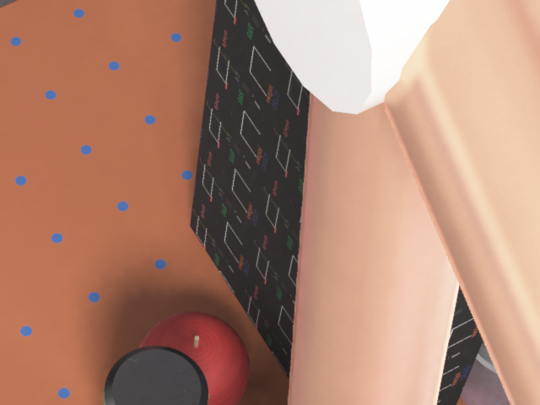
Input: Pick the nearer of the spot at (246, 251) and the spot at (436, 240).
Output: the spot at (436, 240)
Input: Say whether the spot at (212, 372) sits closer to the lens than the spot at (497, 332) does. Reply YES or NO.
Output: NO
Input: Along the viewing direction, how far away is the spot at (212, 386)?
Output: 112.9 cm
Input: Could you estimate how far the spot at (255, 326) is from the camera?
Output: 120.5 cm
